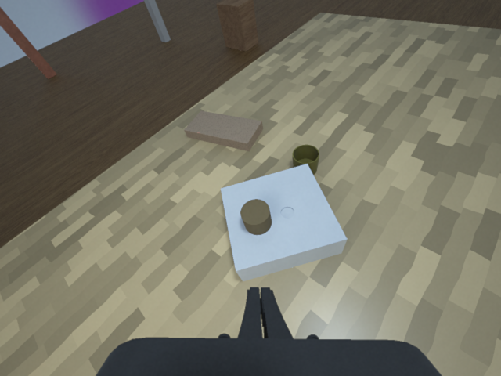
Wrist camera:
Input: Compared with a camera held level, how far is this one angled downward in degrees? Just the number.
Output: 52
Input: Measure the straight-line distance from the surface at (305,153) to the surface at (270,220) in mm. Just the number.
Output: 175
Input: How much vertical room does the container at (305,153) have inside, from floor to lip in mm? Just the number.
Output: 33
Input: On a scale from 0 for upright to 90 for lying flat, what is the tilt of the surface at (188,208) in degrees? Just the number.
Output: 90
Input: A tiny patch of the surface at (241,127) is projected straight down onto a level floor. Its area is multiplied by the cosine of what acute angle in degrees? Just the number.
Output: 0
